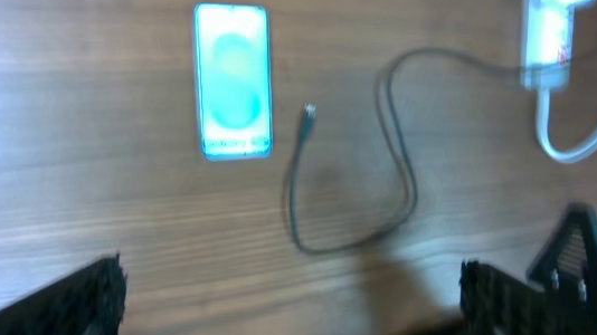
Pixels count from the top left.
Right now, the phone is 30 cm from the gripper tips.
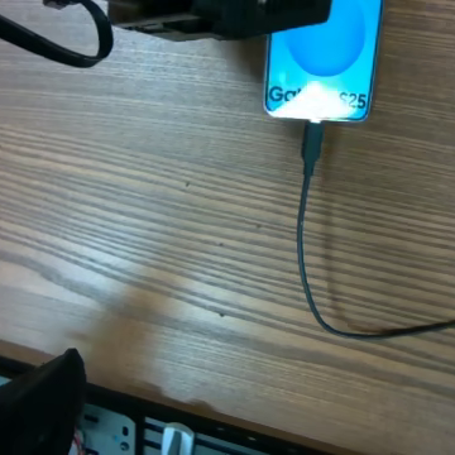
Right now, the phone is 22 cm from the gripper tips.
